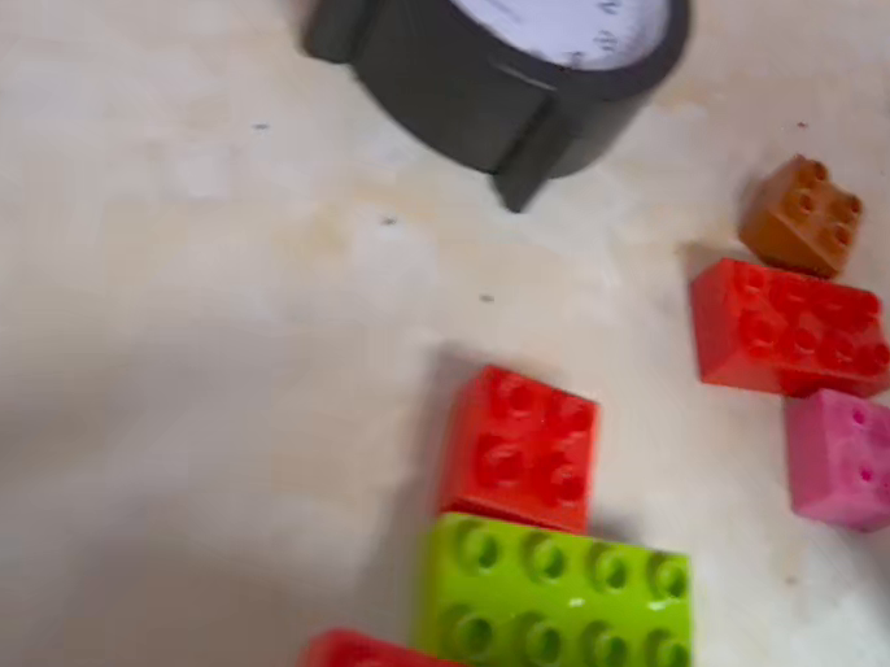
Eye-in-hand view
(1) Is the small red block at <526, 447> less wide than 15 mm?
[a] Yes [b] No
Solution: b
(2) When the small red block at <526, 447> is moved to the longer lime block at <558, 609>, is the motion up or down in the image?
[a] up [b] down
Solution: b
